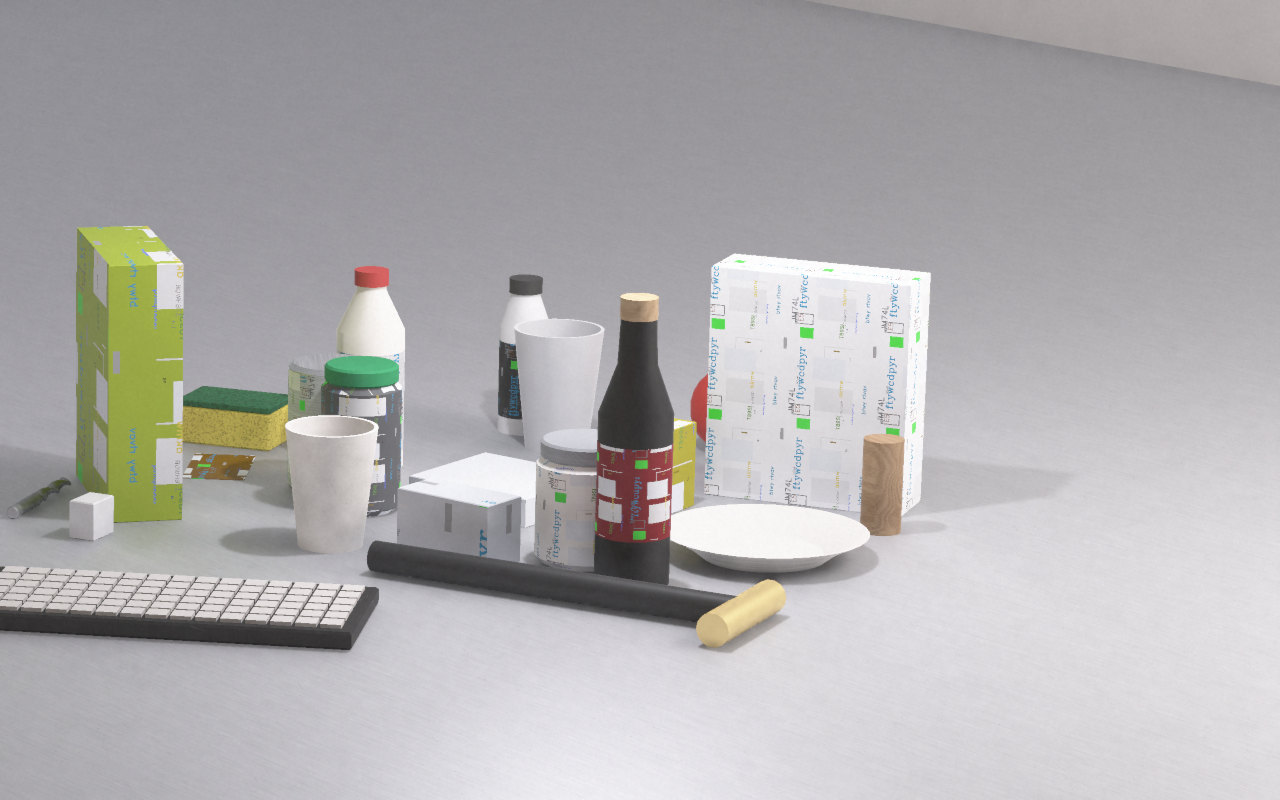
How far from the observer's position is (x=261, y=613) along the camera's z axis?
330.3 cm

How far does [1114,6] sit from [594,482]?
2.94m

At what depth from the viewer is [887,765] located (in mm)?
3040

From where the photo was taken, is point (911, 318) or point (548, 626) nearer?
point (548, 626)

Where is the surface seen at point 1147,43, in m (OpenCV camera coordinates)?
(0.721, -0.507, 6.228)

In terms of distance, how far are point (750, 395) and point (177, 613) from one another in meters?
0.64

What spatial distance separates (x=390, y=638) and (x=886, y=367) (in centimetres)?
58.0

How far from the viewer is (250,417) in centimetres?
385.8

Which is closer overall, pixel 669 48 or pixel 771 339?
pixel 771 339

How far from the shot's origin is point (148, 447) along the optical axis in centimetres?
360.4

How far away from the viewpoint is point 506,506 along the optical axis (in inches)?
137.85

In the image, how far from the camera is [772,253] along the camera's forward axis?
15.740 ft

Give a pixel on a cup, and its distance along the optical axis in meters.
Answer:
(331,480), 3.517 meters

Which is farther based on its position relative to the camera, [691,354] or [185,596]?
[691,354]

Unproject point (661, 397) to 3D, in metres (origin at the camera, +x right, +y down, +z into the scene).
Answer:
(0.017, -0.002, 3.434)

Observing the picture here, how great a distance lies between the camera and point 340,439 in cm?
350.7

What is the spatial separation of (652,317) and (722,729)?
17.13 inches

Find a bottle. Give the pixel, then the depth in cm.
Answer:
(635, 454), 342.8 cm

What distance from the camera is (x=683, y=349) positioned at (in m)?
4.31
